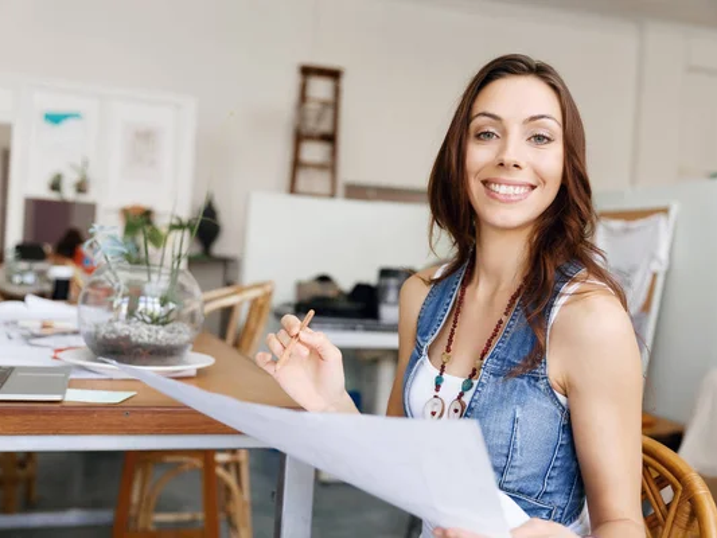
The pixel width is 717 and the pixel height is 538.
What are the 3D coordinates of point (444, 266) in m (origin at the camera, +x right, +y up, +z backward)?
(0.15, 0.00, -1.36)

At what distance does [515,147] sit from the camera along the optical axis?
108 cm

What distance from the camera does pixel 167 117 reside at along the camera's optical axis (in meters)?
5.98

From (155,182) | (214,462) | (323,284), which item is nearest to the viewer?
(214,462)

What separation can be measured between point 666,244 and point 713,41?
5.45 metres

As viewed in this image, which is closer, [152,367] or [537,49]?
[152,367]

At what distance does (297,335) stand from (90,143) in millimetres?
5232

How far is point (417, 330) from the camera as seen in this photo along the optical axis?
4.14 feet

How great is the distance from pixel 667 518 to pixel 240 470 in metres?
1.65

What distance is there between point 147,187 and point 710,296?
4.29 metres

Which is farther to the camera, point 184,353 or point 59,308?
point 59,308

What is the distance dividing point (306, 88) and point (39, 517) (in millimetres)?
5139

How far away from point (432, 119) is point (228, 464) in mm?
5135

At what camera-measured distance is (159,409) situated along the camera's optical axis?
3.57 feet

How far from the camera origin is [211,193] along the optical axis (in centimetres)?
661

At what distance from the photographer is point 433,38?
282 inches

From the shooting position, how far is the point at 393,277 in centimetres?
347

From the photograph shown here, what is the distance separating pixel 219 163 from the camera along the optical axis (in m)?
6.69

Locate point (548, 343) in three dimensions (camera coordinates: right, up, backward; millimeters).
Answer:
(247, -97, -1015)

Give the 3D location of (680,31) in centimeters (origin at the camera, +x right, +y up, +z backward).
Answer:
(313, 231, -759)

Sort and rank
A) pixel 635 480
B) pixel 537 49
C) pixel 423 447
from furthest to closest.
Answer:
pixel 537 49 → pixel 635 480 → pixel 423 447

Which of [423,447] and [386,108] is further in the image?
[386,108]

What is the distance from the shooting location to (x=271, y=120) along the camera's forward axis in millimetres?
6772
